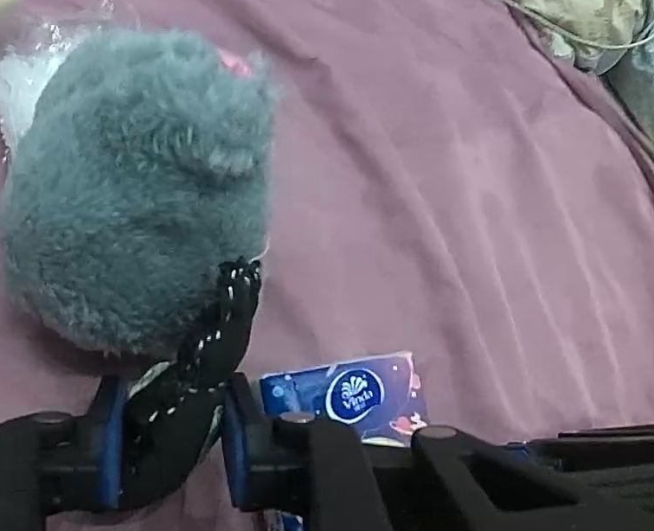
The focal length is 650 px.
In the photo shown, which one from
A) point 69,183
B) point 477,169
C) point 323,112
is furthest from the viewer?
point 477,169

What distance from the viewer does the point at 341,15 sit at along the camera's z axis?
357mm

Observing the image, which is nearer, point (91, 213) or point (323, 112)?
point (91, 213)

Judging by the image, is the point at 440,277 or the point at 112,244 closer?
the point at 112,244

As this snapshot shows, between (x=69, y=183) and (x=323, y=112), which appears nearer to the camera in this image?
(x=69, y=183)

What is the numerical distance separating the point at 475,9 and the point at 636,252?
0.25 meters

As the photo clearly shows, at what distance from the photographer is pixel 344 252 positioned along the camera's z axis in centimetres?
24.9

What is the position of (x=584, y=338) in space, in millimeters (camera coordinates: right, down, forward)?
(135, 38, 314)

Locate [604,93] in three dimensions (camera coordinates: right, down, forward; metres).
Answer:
(0.252, -0.144, 0.520)

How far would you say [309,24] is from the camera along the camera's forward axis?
332 mm

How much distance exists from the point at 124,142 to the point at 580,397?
246 mm

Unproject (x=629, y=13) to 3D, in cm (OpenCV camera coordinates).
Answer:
(29.3, -22.2, 52.0)

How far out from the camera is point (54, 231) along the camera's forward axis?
135mm

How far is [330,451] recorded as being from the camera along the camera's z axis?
0.10 meters

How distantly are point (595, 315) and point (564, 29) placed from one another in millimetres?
309

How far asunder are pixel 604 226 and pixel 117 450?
35.8cm

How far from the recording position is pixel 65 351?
0.580ft

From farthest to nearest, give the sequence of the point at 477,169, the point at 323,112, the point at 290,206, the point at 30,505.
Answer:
the point at 477,169, the point at 323,112, the point at 290,206, the point at 30,505

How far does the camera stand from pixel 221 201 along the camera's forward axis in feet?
0.47

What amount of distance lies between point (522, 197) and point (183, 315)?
0.26 meters

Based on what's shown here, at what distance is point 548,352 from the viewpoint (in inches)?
11.47

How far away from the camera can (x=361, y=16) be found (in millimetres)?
371

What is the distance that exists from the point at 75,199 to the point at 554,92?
41.5 centimetres
